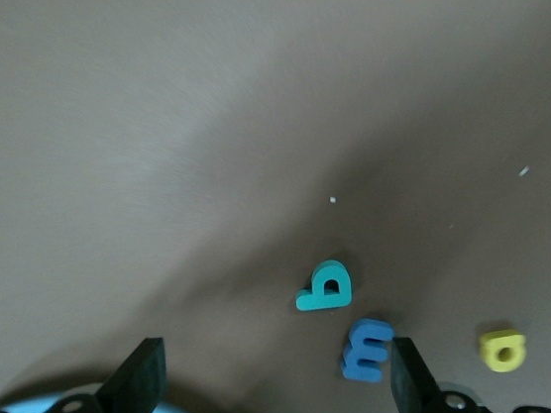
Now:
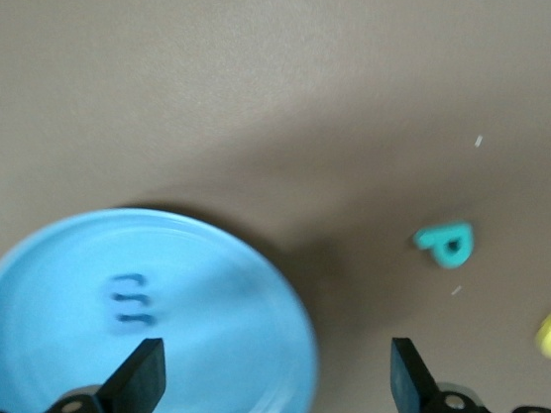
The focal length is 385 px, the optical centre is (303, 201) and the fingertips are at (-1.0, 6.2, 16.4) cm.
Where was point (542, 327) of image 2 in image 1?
[482, 346]
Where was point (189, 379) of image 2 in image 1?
out of view
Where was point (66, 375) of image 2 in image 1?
out of view
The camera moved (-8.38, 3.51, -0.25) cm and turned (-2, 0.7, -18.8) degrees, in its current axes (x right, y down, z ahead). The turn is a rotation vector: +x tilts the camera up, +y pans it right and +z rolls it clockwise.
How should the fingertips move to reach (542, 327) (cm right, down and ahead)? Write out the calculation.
Match in image 1: (482, 346)
Lens distortion: small
Without the rotation = (482, 346) rotated by (2, -0.7, 18.8) degrees = (421, 378)
Shift in x = 421 − 542 = -121 px
Pixels from centre = 421 − 303 = 118 px
Depth = (focal length × move right − pixels from centre × move ahead) ÷ shift = (385 × (-8.38) − 118 × (-0.25)) ÷ (-121) = (-3226.3 − (-29.5)) ÷ (-121) = -3196.8 ÷ (-121) = 26.4 cm
Right of the camera ≈ 16.6 cm
Down from the camera ≈ 8.7 cm
Offset = (right, down, depth) − fingertips = (16.6, 8.7, 26.4) − (-1.0, 6.2, 16.4) = (17.6, 2.5, 10.0) cm
Would closing now pinch that exact spot? no
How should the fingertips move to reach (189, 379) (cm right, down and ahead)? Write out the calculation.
Match in image 1: out of view, so can't triangulate
Estimated depth ≈ 24.8 cm
Right of the camera = (x − centre x) × depth ÷ focal length = (189 − 303) × 24.8 ÷ 385 = -7.3 cm
Down from the camera = (y − centre y) × depth ÷ focal length = (379 − 201) × 24.8 ÷ 385 = 11.5 cm
Offset = (right, down, depth) − fingertips = (-7.3, 11.5, 24.8) − (-1.0, 6.2, 16.4) = (-6.3, 5.3, 8.4) cm
Would closing now pinch that exact spot? no
